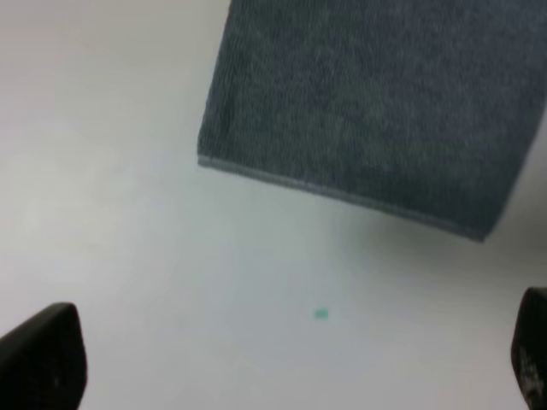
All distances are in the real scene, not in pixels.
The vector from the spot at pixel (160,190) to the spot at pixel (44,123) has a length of 81 millimeters.
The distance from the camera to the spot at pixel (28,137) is 321 millimeters.
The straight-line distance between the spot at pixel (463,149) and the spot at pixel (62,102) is 239 millimeters.
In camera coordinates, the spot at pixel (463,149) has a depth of 295 millimeters.
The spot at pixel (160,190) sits 322 millimeters from the camera.
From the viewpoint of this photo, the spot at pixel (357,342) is 325 millimeters away.
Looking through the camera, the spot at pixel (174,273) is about 325 millimeters away.
